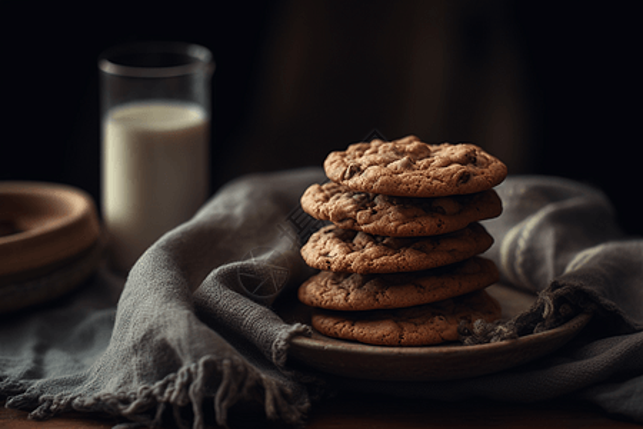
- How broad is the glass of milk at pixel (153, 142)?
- Roughly 2.5 in.
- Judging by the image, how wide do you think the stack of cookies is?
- Approximately 3.6 in.
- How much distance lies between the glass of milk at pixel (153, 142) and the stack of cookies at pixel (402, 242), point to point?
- They're about 8.2 in apart.
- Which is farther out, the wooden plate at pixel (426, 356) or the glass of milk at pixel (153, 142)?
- The glass of milk is farther.
